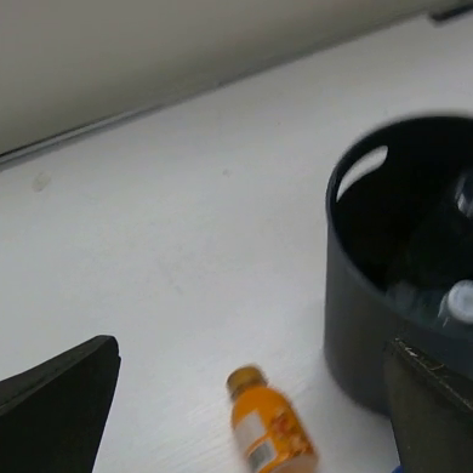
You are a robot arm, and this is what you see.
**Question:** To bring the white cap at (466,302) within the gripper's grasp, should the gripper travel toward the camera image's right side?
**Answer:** yes

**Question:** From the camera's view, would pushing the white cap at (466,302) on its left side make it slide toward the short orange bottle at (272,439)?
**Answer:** no

